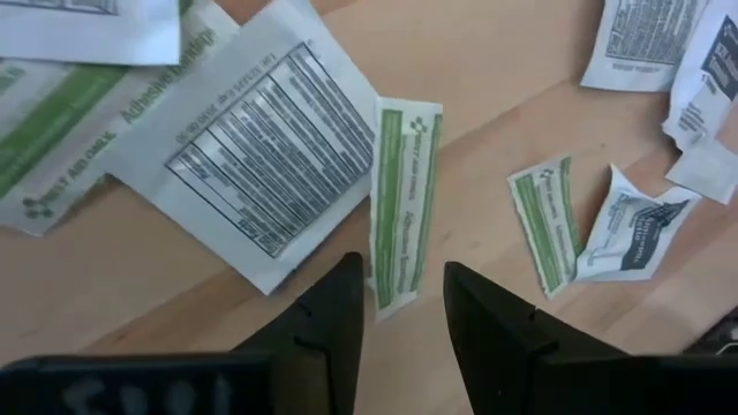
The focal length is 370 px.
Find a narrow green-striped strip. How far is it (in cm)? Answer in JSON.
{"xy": [390, 140], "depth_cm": 9.8}
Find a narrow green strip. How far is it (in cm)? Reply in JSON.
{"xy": [567, 160], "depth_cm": 13.0}
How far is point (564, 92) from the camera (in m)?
0.120
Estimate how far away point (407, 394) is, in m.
0.134
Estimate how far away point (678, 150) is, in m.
0.153
